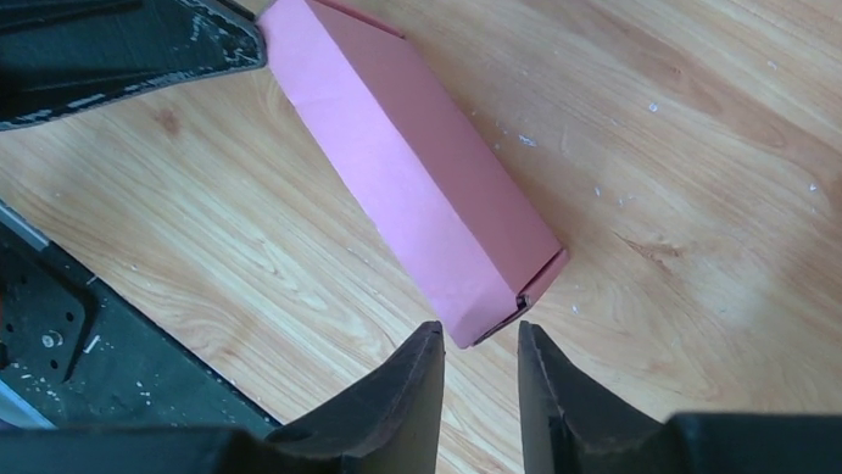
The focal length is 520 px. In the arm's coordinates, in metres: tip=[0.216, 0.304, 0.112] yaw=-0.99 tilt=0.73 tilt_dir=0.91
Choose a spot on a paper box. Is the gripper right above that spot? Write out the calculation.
Paper box: pixel (472, 241)
Where the gripper would land: (477, 318)
Offset right in the image ≈ -0.002 m
Offset up in the image ≈ 0.024 m
Image right, in the arm's axes = (cos(yaw), sin(yaw)) = (cos(-0.99), sin(-0.99)) = (0.549, -0.836)
Image up, in the arm's axes = (-sin(yaw), cos(yaw)) = (0.836, 0.549)
Move = offset right × image right + offset up × image up = -0.002 × (0.549, -0.836) + 0.024 × (0.836, 0.549) = (0.019, 0.015) m
Target = tip + move = (0.216, 0.304) + (0.019, 0.015) = (0.235, 0.319) m
Distance to move = √(0.019² + 0.015²) = 0.024 m
Lined up (within 0.02 m)? 0.024 ≥ 0.02, so no
